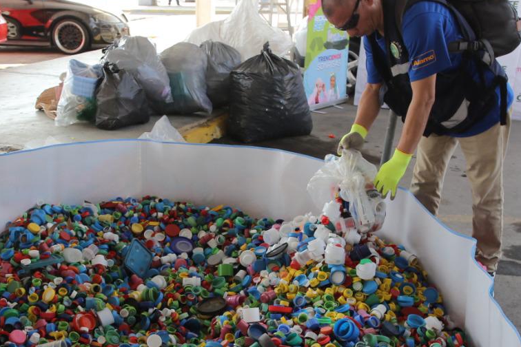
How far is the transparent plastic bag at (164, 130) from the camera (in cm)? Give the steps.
Endpoints: (138, 138), (184, 140)
Actual span ≈ 32.8 cm
Span in pixels = √((184 - 138)² + (140 - 138)²) = 46 px
Focal length ≈ 600 px
Distance from the camera = focal length · actual span / span in pixels = 600 · 32.8 / 46 = 427.8 cm
